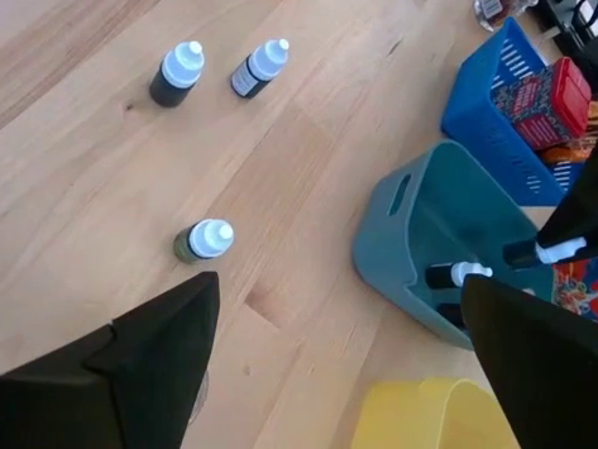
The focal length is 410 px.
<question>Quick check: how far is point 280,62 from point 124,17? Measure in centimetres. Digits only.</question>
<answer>8.8</answer>
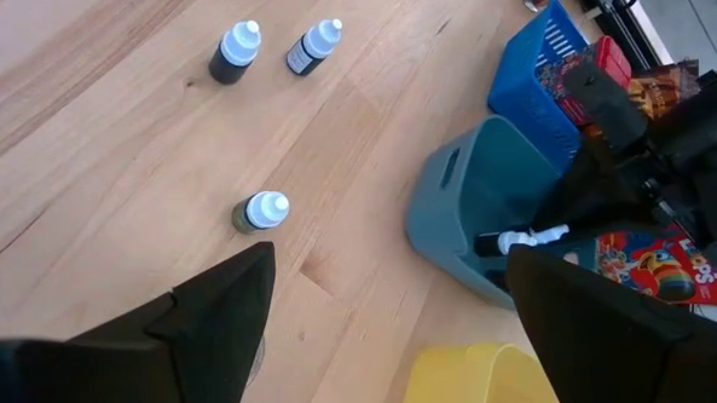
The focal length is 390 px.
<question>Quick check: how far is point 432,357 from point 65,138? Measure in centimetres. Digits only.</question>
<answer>23.7</answer>
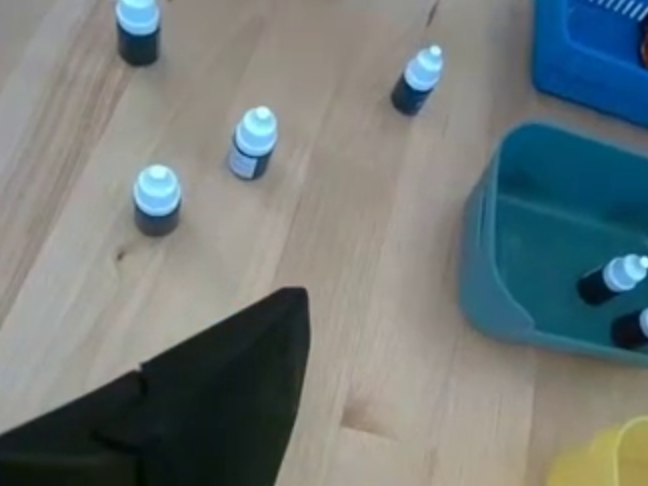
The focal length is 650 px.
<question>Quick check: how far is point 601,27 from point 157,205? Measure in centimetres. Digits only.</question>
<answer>33.2</answer>
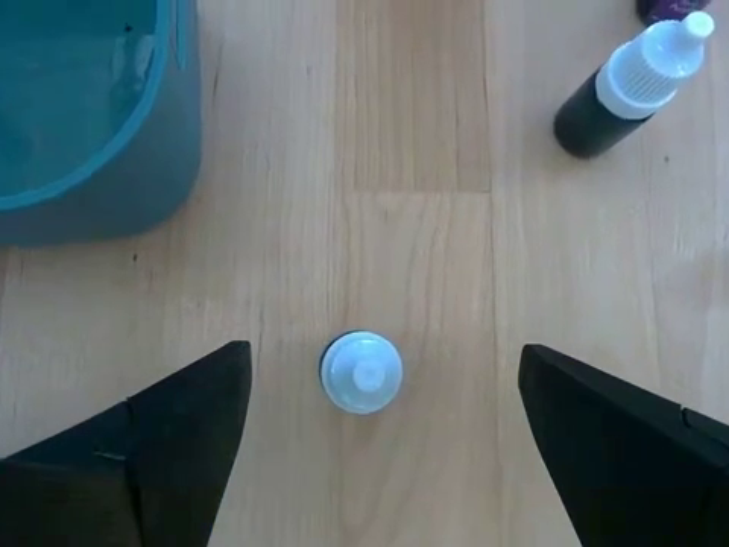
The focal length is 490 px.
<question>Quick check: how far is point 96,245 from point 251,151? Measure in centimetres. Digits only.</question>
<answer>5.3</answer>
